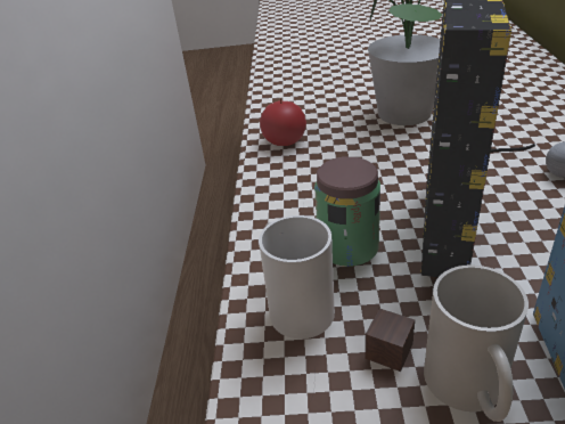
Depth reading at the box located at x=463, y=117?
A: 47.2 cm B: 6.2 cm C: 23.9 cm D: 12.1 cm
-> A
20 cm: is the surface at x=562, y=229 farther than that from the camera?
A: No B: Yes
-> B
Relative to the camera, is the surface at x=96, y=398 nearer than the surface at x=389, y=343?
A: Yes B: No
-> B
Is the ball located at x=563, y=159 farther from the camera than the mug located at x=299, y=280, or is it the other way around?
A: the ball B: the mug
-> A
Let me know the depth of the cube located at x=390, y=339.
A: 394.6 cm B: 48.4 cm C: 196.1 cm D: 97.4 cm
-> B
